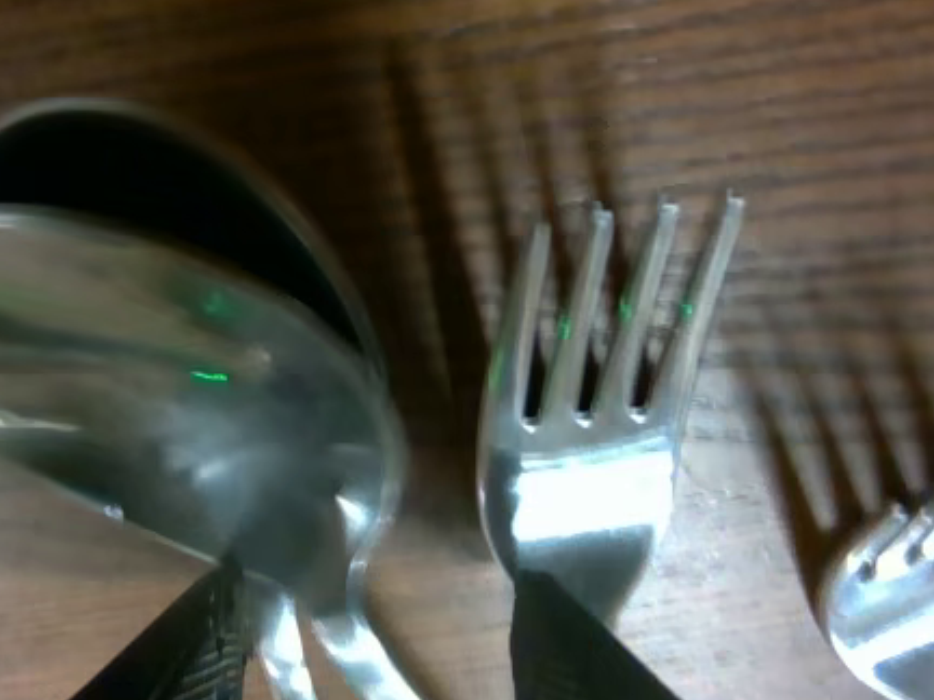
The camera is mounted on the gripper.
the shiny metal fork at (576, 469) from fingertips, gripper axes (millimetres) ... 27 to the right, 17 up, 7 forward
TCP delta to the large metal spoon at (100, 357) (millimetres) ... 31 to the left, 37 up, 0 back
